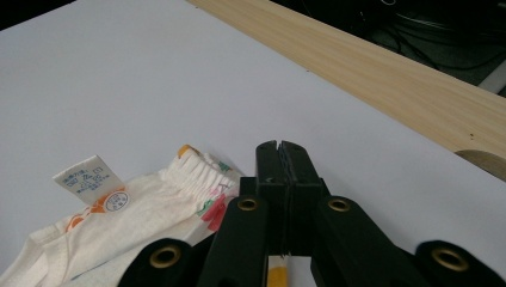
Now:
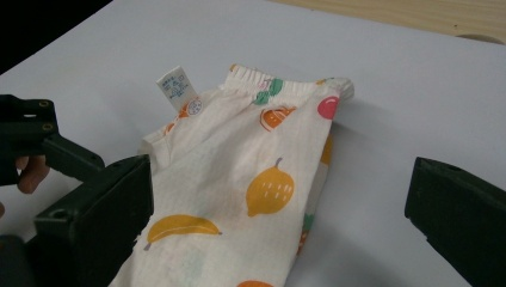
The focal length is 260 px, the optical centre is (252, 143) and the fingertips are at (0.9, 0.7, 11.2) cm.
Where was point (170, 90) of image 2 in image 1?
[77, 184]
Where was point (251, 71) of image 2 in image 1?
[204, 166]
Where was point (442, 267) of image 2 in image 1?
out of view
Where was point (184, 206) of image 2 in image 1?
out of view
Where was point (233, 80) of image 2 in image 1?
[178, 172]
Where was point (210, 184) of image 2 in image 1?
out of view
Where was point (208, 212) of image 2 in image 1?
out of view
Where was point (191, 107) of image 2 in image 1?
[111, 200]
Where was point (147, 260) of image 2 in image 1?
out of view
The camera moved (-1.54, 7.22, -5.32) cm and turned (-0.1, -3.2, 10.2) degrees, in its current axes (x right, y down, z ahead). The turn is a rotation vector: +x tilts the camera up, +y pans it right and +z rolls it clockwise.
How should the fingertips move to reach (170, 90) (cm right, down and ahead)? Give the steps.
Same point in image 1: (77, 184)
Lens distortion: small
With the camera's turn undone = (77, 184) rotated by (0.1, 3.2, -10.2) degrees = (107, 210)
Parallax in y = 210 - 90 = 120 px
Pixels from centre = 210 - 143 = 67 px
Depth = (focal length * move down - pixels from centre * move ahead) / parallax = (260 * 7.22 - 67 * (-5.32)) / 120 = (1877.2 - (-356.44)) / 120 = 2233.64 / 120 = 18.6 cm
Right of the camera = (x - centre x) * depth / focal length = (170 - 252) * 18.6 / 260 = -5.9 cm
Down from the camera = (y - centre y) * depth / focal length = (90 - 143) * 18.6 / 260 = -3.8 cm
From the fingertips = (right, down, depth) - fingertips = (-5.9, -3.8, 18.6) - (0.9, 0.7, 11.2) = (-6.8, -4.5, 7.4) cm
Between the fingers? no
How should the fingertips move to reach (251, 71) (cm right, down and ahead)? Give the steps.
Same point in image 1: (204, 166)
Lens distortion: small
With the camera's turn undone = (204, 166) rotated by (0.1, 3.2, -10.2) degrees = (224, 172)
Parallax in y = 172 - 71 = 101 px
Pixels from centre = 172 - 143 = 29 px
Depth = (focal length * move down - pixels from centre * move ahead) / parallax = (260 * 7.22 - 29 * (-5.32)) / 101 = (1877.2 - (-154.28)) / 101 = 2031.48 / 101 = 20.1 cm
Right of the camera = (x - centre x) * depth / focal length = (251 - 252) * 20.1 / 260 = -0.1 cm
Down from the camera = (y - centre y) * depth / focal length = (71 - 143) * 20.1 / 260 = -5.6 cm
From the fingertips = (right, down, depth) - fingertips = (-0.1, -5.6, 20.1) - (0.9, 0.7, 11.2) = (-1.0, -6.3, 8.9) cm
Between the fingers? no
